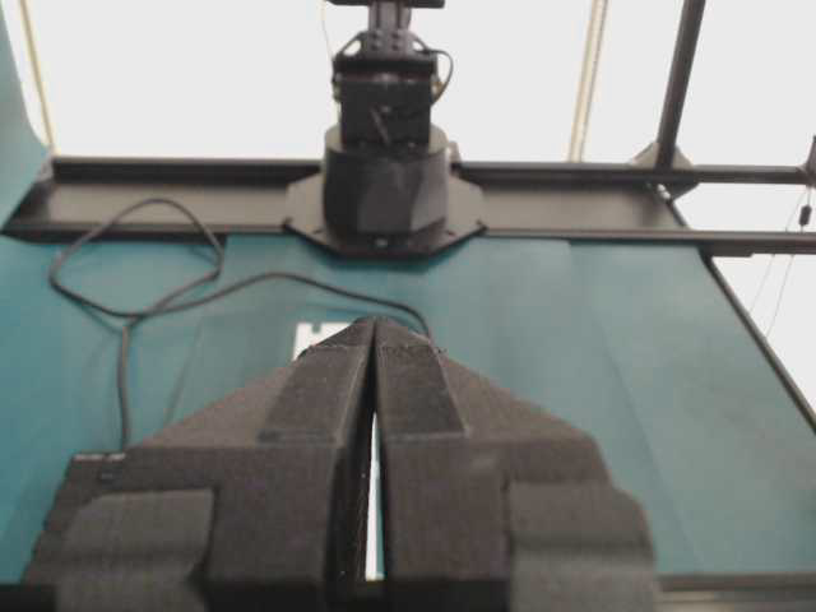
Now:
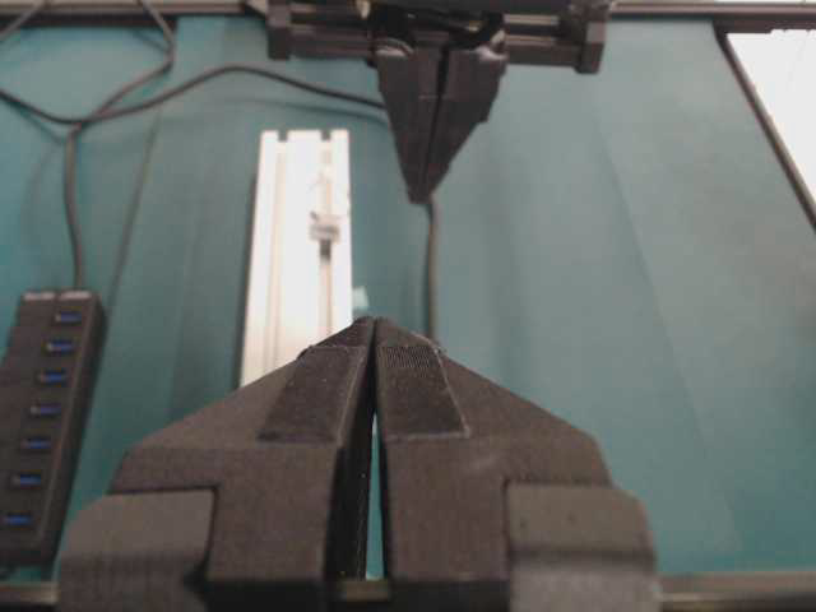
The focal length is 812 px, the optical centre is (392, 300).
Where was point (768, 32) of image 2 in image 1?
[747, 256]
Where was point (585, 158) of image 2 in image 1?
[589, 355]
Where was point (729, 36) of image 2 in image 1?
[714, 259]
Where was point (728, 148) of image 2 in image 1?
[719, 349]
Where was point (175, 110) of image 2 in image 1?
[220, 309]
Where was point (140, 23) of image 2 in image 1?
[195, 240]
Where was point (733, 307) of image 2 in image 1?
[733, 485]
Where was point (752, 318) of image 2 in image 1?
[752, 494]
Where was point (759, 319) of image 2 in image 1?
[758, 496]
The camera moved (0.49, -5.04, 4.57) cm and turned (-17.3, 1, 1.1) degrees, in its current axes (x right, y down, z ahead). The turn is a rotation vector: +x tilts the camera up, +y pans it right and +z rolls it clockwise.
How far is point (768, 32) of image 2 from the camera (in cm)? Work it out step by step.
Match in image 1: (747, 256)
Lens distortion: small
Without the rotation = (747, 256) rotated by (17.3, -1, -1.1) degrees = (750, -8)
Parallax in y = -8 - 32 = -40 px
Pixels from centre = -8 - 300 = -308 px
Depth = (focal length * move down - pixels from centre * move ahead) / parallax = (812 * (-5.04) - (-308) * 4.57) / (-40) = (-4092.48 - (-1407.56)) / (-40) = -2684.92 / (-40) = 67.1 cm
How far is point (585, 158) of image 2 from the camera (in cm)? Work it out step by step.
Match in image 1: (589, 355)
Lens distortion: small
Without the rotation = (589, 355) rotated by (17.3, -1, -1.1) degrees = (578, 103)
Parallax in y = 103 - 158 = -55 px
Pixels from centre = 103 - 300 = -197 px
Depth = (focal length * move down - pixels from centre * move ahead) / parallax = (812 * (-5.04) - (-197) * 4.57) / (-55) = (-4092.48 - (-900.29)) / (-55) = -3192.19 / (-55) = 58.0 cm
